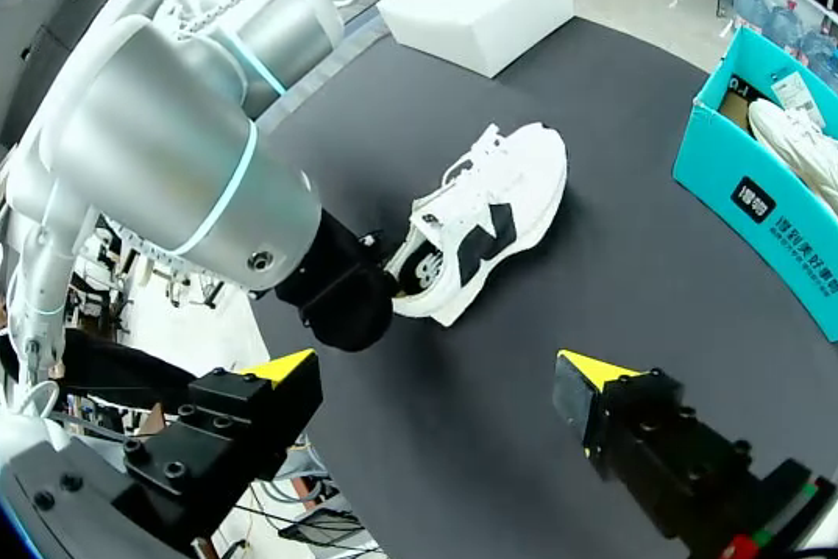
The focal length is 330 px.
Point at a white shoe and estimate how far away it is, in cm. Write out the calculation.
Pixel: (486, 217)
Endpoints: (440, 186), (510, 257)
Span in the image = sqrt((510 - 440)**2 + (257 - 186)**2) = 100 px
Real span ~ 11.7 cm
Depth = focal length * real span / span in the image = 330 * 11.7 / 100 = 38.6 cm
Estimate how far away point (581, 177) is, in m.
0.447
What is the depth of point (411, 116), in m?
0.638
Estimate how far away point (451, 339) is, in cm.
42.2
